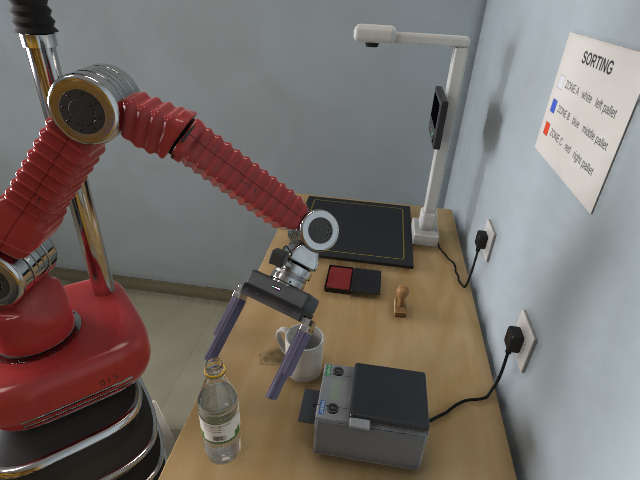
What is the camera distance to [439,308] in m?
1.136

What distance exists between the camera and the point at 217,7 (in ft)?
5.377

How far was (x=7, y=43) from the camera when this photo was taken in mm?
1830

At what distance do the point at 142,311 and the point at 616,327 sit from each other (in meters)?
2.170

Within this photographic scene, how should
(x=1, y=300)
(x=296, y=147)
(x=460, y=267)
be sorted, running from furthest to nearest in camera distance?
(x=296, y=147)
(x=460, y=267)
(x=1, y=300)

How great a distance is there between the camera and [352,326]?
3.486 feet

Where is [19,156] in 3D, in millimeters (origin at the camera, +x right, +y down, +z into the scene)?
(-1444, -401, 2103)

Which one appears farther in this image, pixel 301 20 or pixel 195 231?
pixel 195 231

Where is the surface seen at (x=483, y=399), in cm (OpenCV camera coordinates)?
(33.1, 32.3, 88.7)

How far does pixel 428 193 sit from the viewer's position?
1.344 m

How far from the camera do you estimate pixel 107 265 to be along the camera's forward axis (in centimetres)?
104.1

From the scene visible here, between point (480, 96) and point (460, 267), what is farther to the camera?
point (480, 96)

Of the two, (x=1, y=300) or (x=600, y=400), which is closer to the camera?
(x=600, y=400)

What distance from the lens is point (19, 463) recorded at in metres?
0.870

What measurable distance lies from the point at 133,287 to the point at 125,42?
1.266 meters

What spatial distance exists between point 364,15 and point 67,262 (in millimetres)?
1986

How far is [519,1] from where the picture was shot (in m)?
1.112

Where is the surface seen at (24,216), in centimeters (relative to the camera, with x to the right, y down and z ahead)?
(-50.5, -4.0, 74.8)

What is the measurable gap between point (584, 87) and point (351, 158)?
1208 millimetres

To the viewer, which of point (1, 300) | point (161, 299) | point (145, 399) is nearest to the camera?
point (1, 300)

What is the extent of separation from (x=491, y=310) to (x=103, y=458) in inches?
36.79

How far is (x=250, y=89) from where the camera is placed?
1.775 m

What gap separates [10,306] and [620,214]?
1027mm
